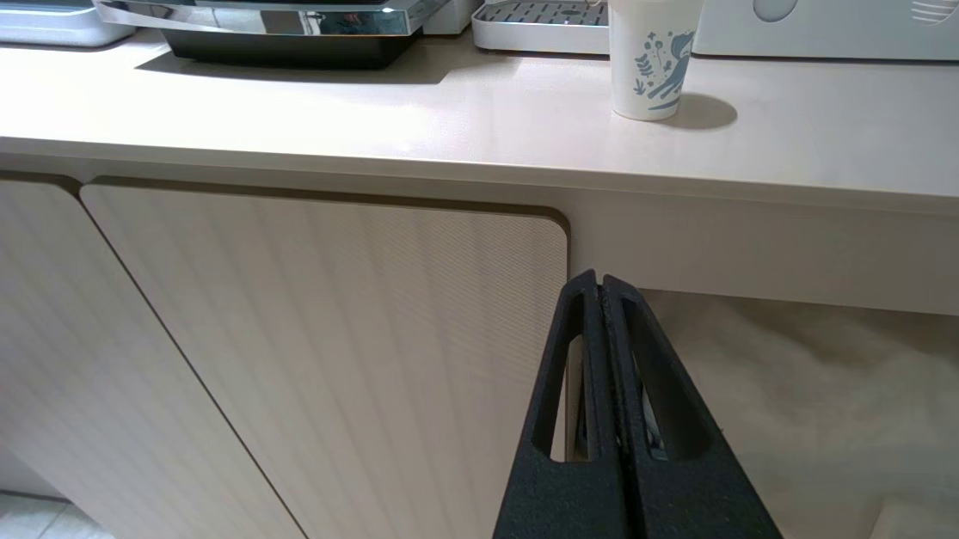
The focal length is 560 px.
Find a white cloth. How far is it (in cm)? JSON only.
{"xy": [907, 419], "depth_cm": 64.9}
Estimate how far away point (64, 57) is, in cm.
56.8
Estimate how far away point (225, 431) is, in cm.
68.6
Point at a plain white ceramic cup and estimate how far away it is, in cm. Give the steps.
Location: (643, 95)
Endpoints: (611, 60), (689, 60)
Span in the image = 689 - 611 = 78 px
Actual span ≈ 5.8 cm
Distance = focal length * actual span / span in the image = 560 * 5.8 / 78 = 41.6 cm
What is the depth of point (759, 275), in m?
0.428
